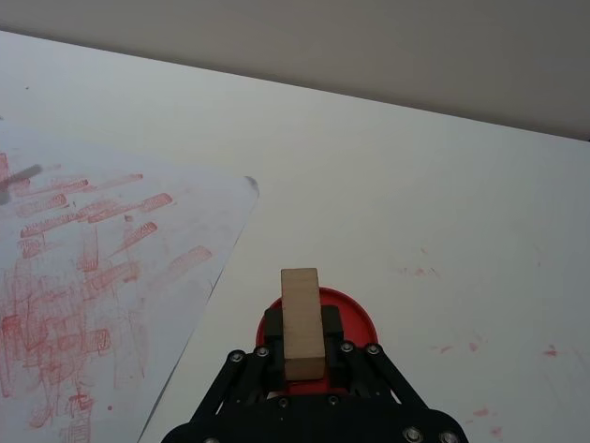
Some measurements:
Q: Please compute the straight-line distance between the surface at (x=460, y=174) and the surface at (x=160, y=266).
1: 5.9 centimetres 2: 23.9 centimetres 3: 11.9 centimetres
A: 2: 23.9 centimetres
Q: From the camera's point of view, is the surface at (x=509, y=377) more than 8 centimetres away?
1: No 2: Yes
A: 2: Yes
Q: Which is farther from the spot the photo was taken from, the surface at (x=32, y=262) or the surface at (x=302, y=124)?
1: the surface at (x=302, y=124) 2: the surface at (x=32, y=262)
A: 1: the surface at (x=302, y=124)
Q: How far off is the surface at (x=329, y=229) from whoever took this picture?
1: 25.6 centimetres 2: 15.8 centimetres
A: 1: 25.6 centimetres
